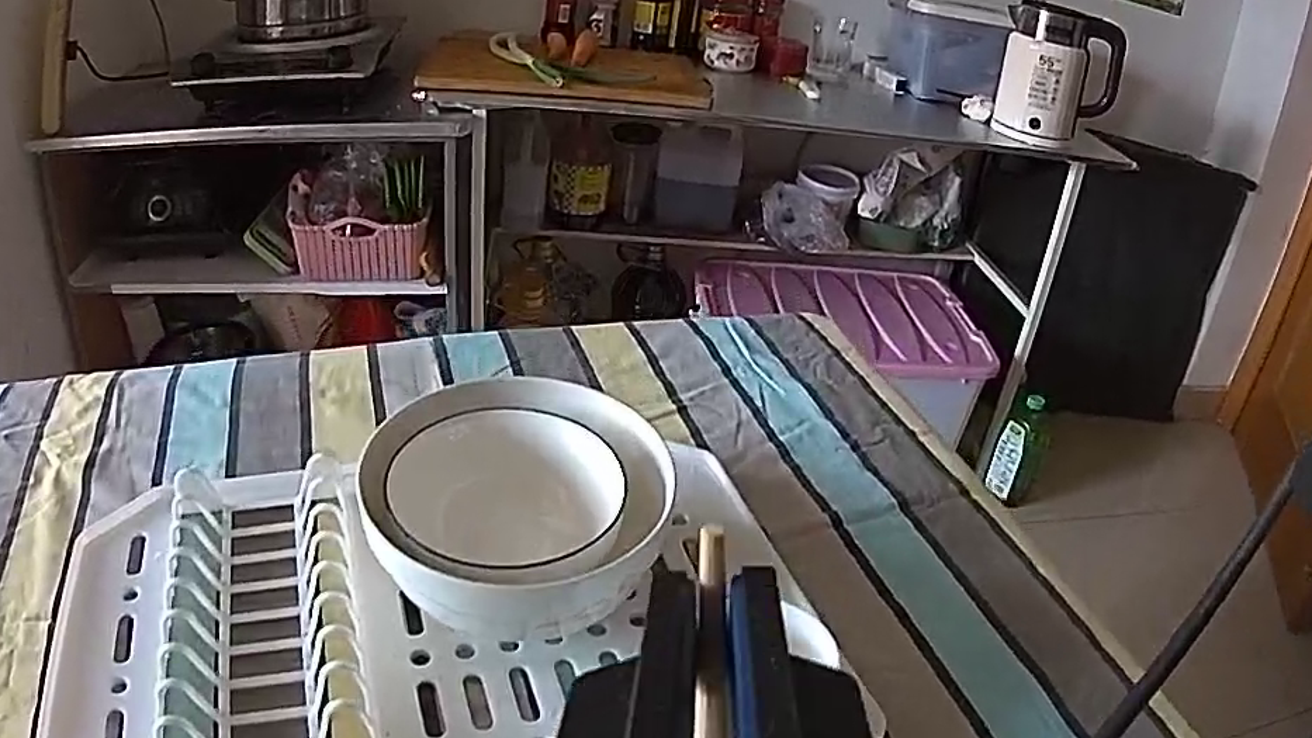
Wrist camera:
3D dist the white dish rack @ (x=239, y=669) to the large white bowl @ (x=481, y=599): 14.2 cm
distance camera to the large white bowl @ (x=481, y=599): 34.9 cm
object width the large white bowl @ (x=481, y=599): 15.0 cm
